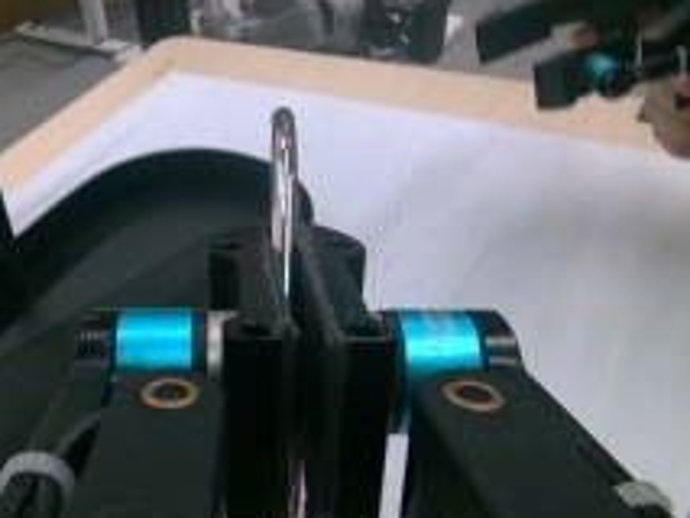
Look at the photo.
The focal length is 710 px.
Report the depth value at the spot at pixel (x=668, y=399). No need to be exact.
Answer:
14 inches
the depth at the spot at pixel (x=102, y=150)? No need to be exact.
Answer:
20 inches
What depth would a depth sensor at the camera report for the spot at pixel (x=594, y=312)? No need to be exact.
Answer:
15 inches
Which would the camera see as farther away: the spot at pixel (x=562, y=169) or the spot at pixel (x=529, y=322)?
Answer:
The spot at pixel (x=562, y=169)
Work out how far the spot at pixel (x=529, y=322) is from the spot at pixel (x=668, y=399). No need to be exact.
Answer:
3 inches
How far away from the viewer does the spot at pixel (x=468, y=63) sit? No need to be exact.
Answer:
84 inches
